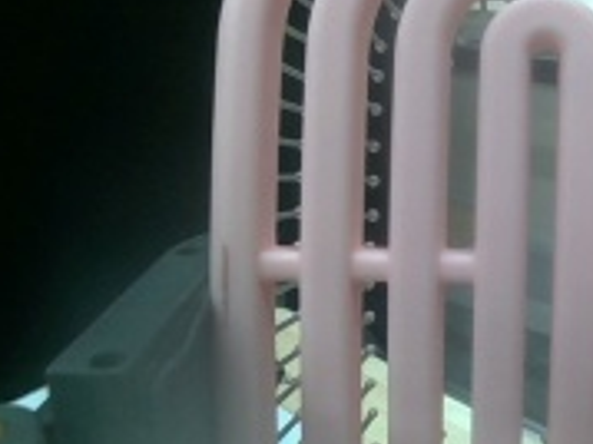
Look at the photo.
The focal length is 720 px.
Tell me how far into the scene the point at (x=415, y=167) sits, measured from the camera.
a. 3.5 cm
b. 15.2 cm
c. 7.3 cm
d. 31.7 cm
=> c
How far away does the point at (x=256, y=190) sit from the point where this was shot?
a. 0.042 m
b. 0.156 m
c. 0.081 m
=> c
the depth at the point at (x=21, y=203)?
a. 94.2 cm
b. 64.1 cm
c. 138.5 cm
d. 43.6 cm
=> c
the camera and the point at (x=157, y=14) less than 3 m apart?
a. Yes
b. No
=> a
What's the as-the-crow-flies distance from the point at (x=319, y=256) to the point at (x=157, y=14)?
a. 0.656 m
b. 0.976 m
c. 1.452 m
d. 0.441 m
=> c
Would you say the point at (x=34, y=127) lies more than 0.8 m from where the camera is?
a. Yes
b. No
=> a
